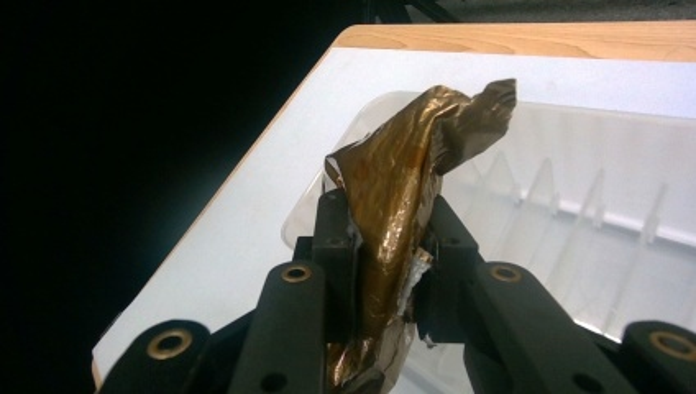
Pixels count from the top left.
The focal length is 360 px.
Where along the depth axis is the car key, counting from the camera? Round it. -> Not in frame.
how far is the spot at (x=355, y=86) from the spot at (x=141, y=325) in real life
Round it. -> 0.37 m.
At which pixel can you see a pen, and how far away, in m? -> Not in the image.
